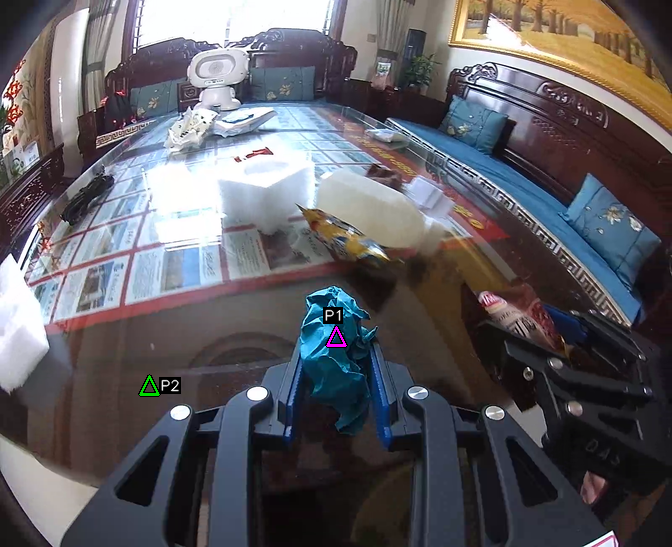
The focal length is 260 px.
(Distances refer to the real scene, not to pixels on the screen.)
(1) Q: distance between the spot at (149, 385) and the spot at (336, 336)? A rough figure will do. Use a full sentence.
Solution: The straight-line distance between the spot at (149, 385) and the spot at (336, 336) is 5 in.
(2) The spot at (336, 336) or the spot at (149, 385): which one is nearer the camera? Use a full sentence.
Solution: Comparing the spot at (336, 336) with the spot at (149, 385), the nearer to the camera is the spot at (336, 336).
